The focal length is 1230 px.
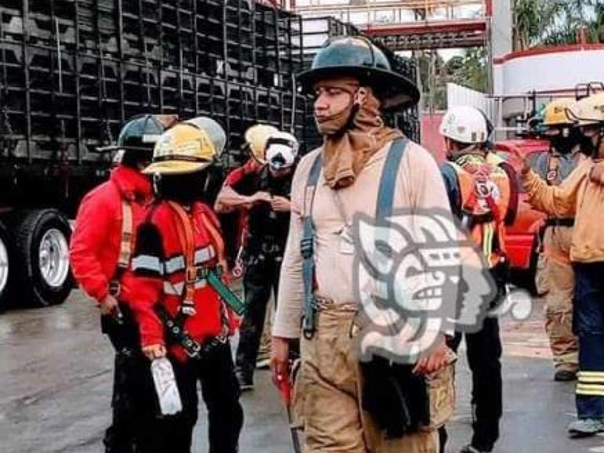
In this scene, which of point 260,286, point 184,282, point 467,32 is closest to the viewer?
point 184,282

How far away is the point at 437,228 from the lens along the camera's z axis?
3838mm

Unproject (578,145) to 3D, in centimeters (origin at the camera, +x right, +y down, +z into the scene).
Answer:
(149, -44, 658)

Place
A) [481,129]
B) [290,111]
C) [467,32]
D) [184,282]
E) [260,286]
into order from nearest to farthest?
[184,282] → [481,129] → [260,286] → [290,111] → [467,32]

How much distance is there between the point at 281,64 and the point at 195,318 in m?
14.1

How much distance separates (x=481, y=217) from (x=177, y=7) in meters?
10.3

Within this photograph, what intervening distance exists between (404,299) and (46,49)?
9.90 m

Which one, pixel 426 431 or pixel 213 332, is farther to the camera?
pixel 213 332

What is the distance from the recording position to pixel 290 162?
7.73 m

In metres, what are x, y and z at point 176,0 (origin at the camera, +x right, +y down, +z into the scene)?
(-1.60, -2.87, 15.63)

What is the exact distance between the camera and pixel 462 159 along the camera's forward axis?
20.2 ft

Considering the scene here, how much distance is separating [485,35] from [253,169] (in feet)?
104

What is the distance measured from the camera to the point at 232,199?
771 cm

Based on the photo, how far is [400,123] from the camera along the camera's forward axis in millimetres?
20410

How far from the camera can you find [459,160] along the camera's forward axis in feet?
20.2

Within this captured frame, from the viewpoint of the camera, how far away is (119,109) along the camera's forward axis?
14.3m

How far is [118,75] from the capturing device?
14.3 metres

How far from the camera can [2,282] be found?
12.9 meters

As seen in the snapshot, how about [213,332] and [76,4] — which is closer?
[213,332]

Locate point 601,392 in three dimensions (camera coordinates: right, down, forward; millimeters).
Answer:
(1590, 884, 6473)

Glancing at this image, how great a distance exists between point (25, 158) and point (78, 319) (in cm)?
179

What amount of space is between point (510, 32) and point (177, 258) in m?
35.2

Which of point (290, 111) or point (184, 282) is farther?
point (290, 111)
